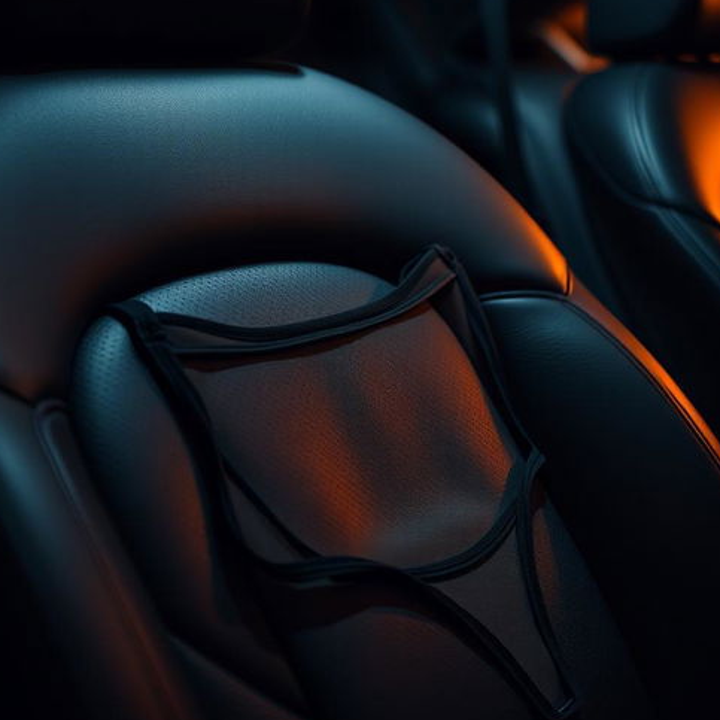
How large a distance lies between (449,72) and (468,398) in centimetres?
109

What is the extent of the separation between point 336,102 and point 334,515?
0.33 meters

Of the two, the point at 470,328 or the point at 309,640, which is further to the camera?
the point at 470,328

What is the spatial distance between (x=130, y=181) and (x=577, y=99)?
3.02 ft

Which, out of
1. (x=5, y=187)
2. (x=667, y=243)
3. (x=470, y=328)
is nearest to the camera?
(x=5, y=187)

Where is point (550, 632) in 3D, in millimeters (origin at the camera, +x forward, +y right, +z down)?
(862, 128, 183)

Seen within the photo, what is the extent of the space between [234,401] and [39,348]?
0.44 feet

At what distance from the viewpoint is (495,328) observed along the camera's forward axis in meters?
0.98

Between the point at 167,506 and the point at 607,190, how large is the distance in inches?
36.0

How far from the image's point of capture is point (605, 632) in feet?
2.99

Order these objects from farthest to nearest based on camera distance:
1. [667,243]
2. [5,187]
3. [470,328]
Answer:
1. [667,243]
2. [470,328]
3. [5,187]

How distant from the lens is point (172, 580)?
2.41ft

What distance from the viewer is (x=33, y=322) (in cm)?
73

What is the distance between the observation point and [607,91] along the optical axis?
5.11ft

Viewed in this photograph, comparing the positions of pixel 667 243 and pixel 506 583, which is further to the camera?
pixel 667 243

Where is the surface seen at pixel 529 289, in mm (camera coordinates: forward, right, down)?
(984, 130, -54)

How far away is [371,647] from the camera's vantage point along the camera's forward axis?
0.78 meters

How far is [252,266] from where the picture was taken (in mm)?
870

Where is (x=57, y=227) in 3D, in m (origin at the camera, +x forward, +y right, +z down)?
(0.77, -0.18, -0.08)

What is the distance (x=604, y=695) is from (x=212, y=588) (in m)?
0.30

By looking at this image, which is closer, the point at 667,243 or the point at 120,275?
the point at 120,275

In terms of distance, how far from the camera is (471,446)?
2.95ft

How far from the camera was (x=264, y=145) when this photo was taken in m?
0.90
